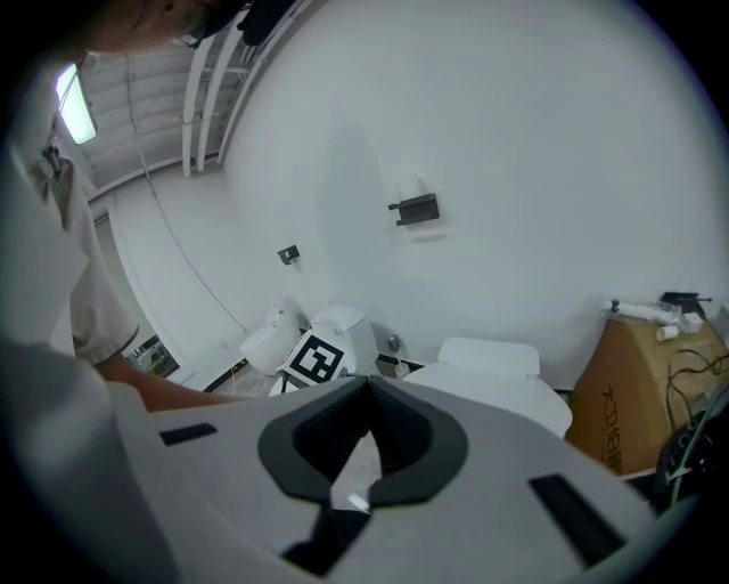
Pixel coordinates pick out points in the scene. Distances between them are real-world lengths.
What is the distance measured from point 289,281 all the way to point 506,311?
5.959ft

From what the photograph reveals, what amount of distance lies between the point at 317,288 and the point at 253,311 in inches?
53.63

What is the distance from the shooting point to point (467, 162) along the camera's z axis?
0.465 metres

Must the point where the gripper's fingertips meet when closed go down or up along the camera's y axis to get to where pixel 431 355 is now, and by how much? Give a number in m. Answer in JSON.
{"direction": "down", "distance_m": 0.341}

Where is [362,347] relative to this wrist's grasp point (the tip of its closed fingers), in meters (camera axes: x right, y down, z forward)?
(-0.024, 0.258, 0.857)

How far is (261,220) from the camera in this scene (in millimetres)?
1504

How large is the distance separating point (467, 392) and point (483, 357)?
0.169 metres

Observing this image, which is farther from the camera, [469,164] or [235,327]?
[235,327]

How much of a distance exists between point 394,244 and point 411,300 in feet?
1.034

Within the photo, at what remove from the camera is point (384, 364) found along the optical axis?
1386 millimetres

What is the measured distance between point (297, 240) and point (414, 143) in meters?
1.071

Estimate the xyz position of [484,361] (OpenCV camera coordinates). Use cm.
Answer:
(45.5, 26.4, 57.1)

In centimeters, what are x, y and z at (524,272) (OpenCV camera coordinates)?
(59.6, -8.1, 52.0)

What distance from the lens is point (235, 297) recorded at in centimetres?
194.9

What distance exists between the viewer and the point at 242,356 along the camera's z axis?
1972 millimetres

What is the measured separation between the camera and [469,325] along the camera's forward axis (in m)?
0.768

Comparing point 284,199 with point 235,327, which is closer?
point 284,199

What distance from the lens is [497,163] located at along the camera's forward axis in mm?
410

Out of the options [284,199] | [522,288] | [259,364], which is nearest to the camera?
[522,288]

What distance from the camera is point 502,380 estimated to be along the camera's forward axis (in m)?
0.475

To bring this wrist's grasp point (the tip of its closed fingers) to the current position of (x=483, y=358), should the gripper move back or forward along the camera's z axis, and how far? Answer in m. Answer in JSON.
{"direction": "forward", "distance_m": 0.475}

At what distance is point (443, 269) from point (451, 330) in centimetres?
34.0

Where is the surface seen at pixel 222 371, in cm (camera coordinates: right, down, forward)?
(-192.3, 103.0, 175.7)

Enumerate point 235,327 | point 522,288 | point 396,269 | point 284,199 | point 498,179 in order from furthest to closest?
point 235,327, point 284,199, point 396,269, point 522,288, point 498,179

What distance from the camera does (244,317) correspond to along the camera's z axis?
2.032 m

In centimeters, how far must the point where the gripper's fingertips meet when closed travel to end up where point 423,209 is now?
66.7

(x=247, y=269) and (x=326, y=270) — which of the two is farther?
(x=247, y=269)
